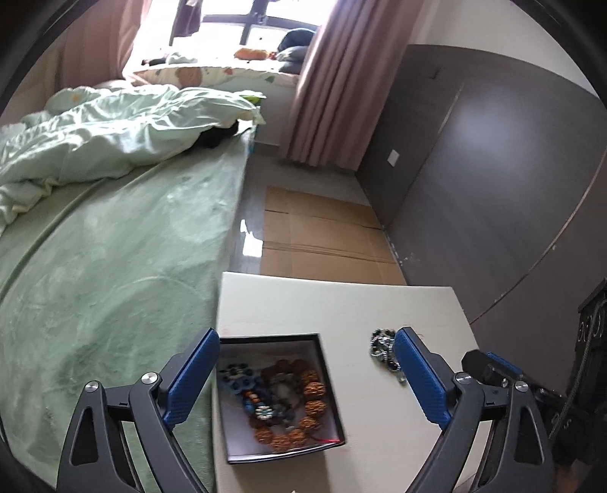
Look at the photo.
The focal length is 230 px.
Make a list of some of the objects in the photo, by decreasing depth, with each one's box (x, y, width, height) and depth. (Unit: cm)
gray pillow: [278, 61, 25, 14], 112.7 cm
flattened brown cardboard: [261, 187, 145, 98], 108.8 cm
silver black bead bracelet: [370, 329, 36, 56], 29.0 cm
black open box: [217, 334, 129, 130], 15.8 cm

